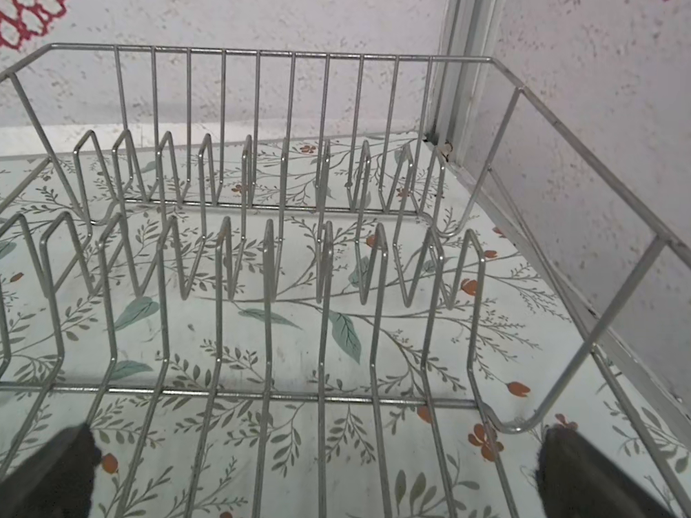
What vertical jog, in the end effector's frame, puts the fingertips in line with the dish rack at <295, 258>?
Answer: 10.2 cm down
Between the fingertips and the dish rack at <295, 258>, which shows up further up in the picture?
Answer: the dish rack at <295, 258>
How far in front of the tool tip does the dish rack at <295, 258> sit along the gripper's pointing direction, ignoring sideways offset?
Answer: 21.5 cm
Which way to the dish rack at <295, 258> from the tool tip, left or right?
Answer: left
